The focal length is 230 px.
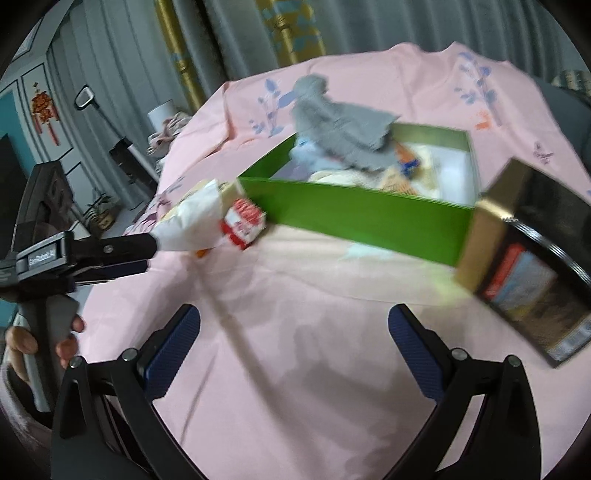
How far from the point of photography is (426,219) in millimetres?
160

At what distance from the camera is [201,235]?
11.07 inches

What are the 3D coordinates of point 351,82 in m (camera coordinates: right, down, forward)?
(0.135, -0.395, 0.452)

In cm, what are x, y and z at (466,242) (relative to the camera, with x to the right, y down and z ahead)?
(12.6, 0.1, 13.4)

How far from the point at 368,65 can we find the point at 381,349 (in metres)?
0.608

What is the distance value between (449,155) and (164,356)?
1.248ft

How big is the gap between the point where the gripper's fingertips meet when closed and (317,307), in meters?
0.067

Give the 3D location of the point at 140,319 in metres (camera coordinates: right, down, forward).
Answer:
(-0.202, 0.101, 0.229)

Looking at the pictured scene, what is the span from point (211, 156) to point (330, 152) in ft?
1.531

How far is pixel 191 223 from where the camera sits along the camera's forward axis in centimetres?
27.0

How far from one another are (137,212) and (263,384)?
2.041 meters

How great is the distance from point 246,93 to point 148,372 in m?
0.702

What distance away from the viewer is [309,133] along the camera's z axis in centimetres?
20.3

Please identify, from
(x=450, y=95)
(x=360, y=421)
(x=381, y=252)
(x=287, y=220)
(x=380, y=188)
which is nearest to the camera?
(x=360, y=421)

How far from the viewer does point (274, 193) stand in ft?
0.812

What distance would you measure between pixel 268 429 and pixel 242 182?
0.840 ft

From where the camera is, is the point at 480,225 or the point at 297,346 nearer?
the point at 480,225

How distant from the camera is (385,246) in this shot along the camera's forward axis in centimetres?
21.1

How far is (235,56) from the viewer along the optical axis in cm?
76.6

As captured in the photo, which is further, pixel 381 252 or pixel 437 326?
pixel 381 252

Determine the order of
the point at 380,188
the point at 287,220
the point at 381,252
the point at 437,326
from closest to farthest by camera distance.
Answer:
1. the point at 437,326
2. the point at 380,188
3. the point at 381,252
4. the point at 287,220

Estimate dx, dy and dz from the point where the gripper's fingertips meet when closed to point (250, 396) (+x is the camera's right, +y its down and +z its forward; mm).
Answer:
(-36, 80, 10)

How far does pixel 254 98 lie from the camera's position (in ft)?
1.812

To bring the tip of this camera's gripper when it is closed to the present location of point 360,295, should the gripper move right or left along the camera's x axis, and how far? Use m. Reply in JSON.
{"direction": "right", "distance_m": 0.054}

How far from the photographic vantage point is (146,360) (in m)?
0.058

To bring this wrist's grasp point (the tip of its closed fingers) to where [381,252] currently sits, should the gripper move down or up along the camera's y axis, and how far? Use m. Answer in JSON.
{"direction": "up", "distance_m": 0.025}

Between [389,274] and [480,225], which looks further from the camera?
[389,274]
